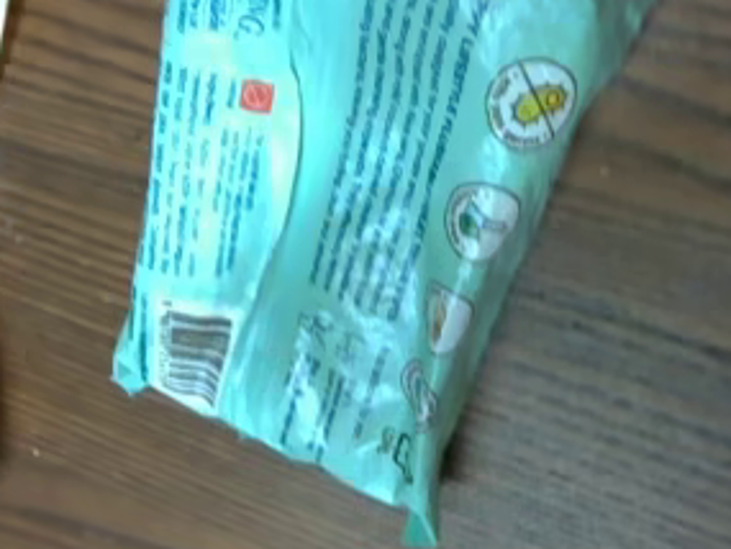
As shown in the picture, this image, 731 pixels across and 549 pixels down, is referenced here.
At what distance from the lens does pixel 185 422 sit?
0.198m

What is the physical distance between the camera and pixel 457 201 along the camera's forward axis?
0.399 feet

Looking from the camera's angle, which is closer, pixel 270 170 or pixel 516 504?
pixel 270 170

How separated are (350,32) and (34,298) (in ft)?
0.397

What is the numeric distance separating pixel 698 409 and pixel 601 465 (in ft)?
0.073

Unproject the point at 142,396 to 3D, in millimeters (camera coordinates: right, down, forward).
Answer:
(-54, 29, 200)

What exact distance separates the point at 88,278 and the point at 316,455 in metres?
0.071

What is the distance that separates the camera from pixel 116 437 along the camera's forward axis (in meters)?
0.209

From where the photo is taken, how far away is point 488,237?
0.401 ft

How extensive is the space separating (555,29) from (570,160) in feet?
0.131

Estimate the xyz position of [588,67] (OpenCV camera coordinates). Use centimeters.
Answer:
(2.9, -2.7, 11.0)

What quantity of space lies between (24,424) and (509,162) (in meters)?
0.162

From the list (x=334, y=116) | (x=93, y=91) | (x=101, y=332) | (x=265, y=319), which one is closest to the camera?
(x=334, y=116)

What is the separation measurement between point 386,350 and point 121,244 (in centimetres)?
7.4

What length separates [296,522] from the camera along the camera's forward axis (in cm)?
19.7

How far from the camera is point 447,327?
0.131 meters

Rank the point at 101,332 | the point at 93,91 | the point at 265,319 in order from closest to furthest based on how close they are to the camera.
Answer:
the point at 265,319 < the point at 93,91 < the point at 101,332

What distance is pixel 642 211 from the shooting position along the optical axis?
14.2cm

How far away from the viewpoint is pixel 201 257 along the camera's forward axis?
14.9cm

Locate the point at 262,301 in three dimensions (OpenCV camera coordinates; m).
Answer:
(-0.019, 0.005, 0.150)

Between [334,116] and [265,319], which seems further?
[265,319]

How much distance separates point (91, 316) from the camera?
0.197 meters

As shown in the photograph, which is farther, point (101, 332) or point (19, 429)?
point (19, 429)
